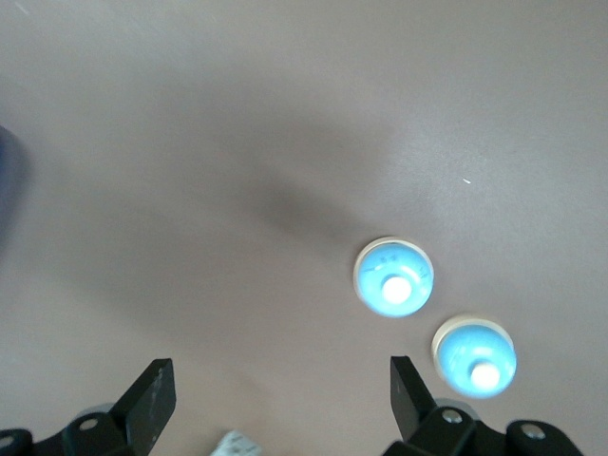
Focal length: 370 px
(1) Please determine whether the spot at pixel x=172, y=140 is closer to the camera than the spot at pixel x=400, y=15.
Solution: No
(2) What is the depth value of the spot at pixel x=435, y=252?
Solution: Approximately 30.5 centimeters
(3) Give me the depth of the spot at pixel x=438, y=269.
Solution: Approximately 30.7 centimeters
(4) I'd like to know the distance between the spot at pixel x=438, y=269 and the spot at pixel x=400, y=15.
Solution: Approximately 20.1 centimeters
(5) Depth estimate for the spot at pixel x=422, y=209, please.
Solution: Approximately 30.0 centimeters
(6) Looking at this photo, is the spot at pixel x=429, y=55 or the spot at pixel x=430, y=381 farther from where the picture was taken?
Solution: The spot at pixel x=430, y=381
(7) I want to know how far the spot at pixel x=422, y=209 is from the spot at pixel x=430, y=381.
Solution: Approximately 15.6 centimeters
